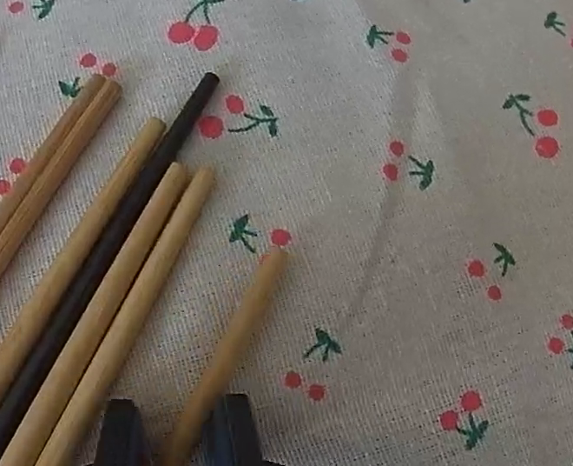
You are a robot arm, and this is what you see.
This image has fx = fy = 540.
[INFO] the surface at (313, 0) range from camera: 160 mm
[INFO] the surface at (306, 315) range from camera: 134 mm
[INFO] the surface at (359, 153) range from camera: 147 mm
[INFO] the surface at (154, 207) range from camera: 135 mm
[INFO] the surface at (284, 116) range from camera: 148 mm
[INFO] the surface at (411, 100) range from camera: 153 mm
